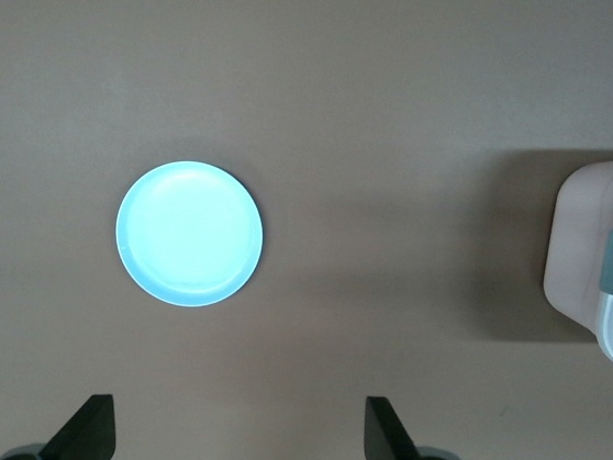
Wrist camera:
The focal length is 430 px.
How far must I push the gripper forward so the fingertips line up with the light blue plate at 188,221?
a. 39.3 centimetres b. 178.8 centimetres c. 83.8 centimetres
a
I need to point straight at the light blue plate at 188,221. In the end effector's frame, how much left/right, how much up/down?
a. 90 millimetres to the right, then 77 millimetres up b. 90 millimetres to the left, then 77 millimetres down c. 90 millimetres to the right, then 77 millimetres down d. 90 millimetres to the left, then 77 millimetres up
d
